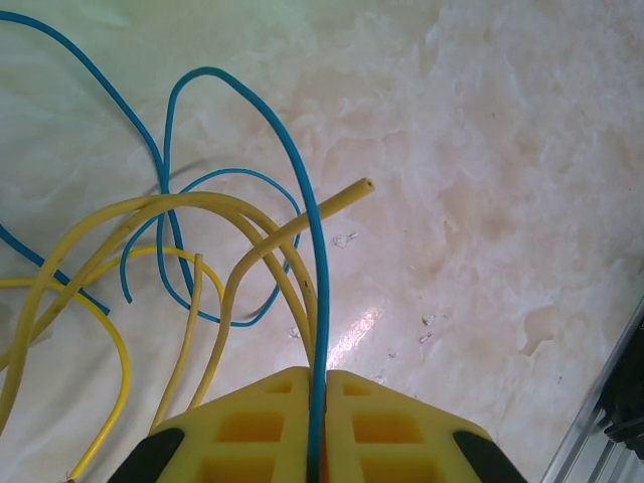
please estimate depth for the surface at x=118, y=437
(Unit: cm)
Around 15.8 centimetres
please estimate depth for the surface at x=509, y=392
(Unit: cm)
Around 25.4 centimetres
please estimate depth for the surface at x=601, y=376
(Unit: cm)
Around 29.8 centimetres
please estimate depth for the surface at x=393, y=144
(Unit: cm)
Around 23.1 centimetres
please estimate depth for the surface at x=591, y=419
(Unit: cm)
Around 28.9 centimetres
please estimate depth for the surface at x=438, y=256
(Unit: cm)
Around 23.8 centimetres
